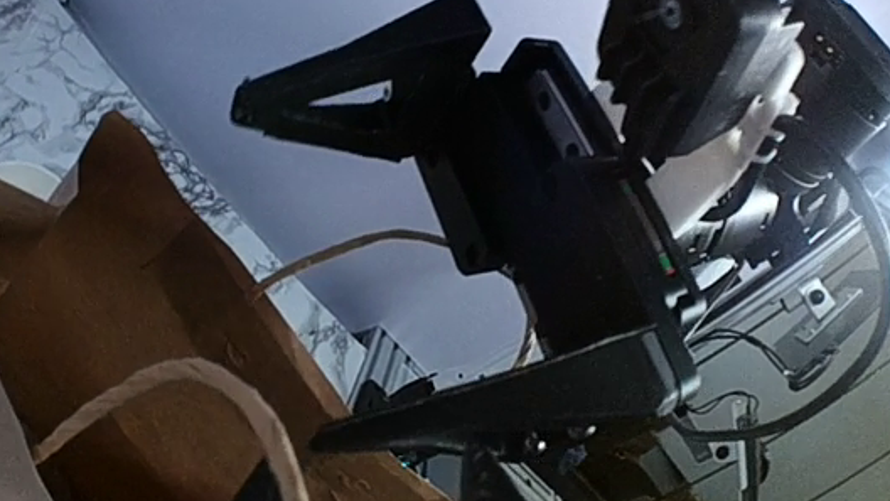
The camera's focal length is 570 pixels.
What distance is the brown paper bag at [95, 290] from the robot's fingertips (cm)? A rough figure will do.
19 cm
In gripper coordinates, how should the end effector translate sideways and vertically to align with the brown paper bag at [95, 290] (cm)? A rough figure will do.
left: 13 cm, down: 6 cm
